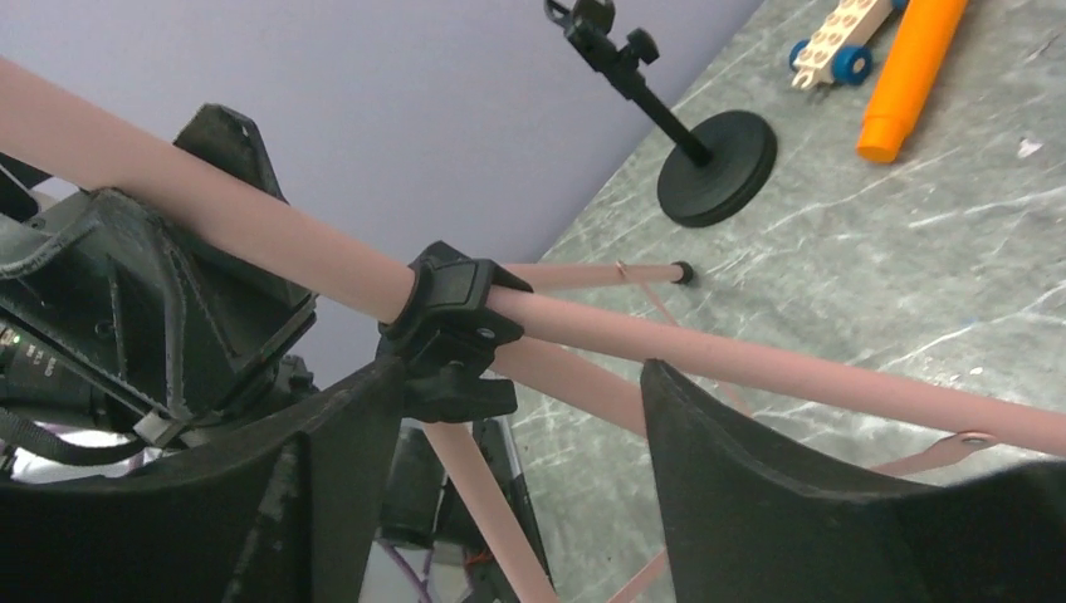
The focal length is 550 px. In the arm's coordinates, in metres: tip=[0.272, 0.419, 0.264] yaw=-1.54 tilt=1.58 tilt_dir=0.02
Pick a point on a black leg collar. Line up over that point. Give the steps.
Black leg collar: pixel (453, 314)
Spot straight below the gripper: (889, 552)
Offset right in the image ~ -0.009 m
Offset up in the image ~ 0.014 m
Image right, in the arm's axes = (cos(yaw), sin(yaw)) = (cos(-1.54), sin(-1.54)) = (0.031, -1.000)
Image up, in the arm's axes = (-sin(yaw), cos(yaw)) = (1.000, 0.031)
Move = offset right * image right + offset up * image up = -0.009 * (0.031, -1.000) + 0.014 * (1.000, 0.031) = (0.014, 0.009) m
New position = tip + move = (0.272, 0.419) + (0.014, 0.009) = (0.286, 0.428) m
Distance to move = sqrt(0.014**2 + 0.009**2) = 0.017 m
Lined up before moving (within 0.02 m)? 0.017 < 0.02, so yes
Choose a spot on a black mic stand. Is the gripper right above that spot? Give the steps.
Black mic stand: pixel (717, 151)
Spot straight below the gripper: (889, 552)
Offset right in the image ~ -0.003 m
Offset up in the image ~ 0.328 m
Image right, in the arm's axes = (cos(yaw), sin(yaw)) = (cos(-1.54), sin(-1.54)) = (0.031, -1.000)
Image up, in the arm's axes = (-sin(yaw), cos(yaw)) = (1.000, 0.031)
Move = offset right * image right + offset up * image up = -0.003 * (0.031, -1.000) + 0.328 * (1.000, 0.031) = (0.328, 0.013) m
New position = tip + move = (0.272, 0.419) + (0.328, 0.013) = (0.600, 0.432) m
Distance to move = sqrt(0.328**2 + 0.013**2) = 0.328 m
Lined up (within 0.02 m)? 0.328 >= 0.02, so no
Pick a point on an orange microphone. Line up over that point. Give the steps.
Orange microphone: pixel (912, 76)
Spot straight below the gripper: (889, 552)
Offset right in the image ~ 0.134 m
Offset up in the image ~ 0.260 m
Image right, in the arm's axes = (cos(yaw), sin(yaw)) = (cos(-1.54), sin(-1.54)) = (0.031, -1.000)
Image up, in the arm's axes = (-sin(yaw), cos(yaw)) = (1.000, 0.031)
Move = offset right * image right + offset up * image up = 0.134 * (0.031, -1.000) + 0.260 * (1.000, 0.031) = (0.264, -0.126) m
New position = tip + move = (0.272, 0.419) + (0.264, -0.126) = (0.536, 0.293) m
Distance to move = sqrt(0.264**2 + (-0.126)**2) = 0.293 m
Lined up before moving (within 0.02 m)? 0.293 >= 0.02, so no
